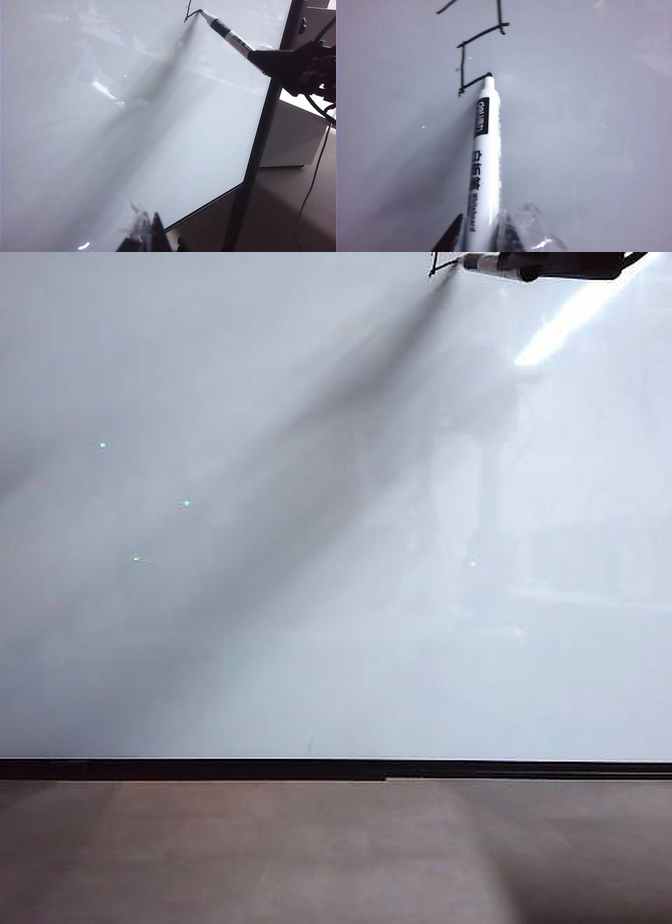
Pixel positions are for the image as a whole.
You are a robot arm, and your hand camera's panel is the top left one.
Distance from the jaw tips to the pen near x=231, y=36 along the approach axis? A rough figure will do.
28 cm
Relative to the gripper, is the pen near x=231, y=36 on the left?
Nope
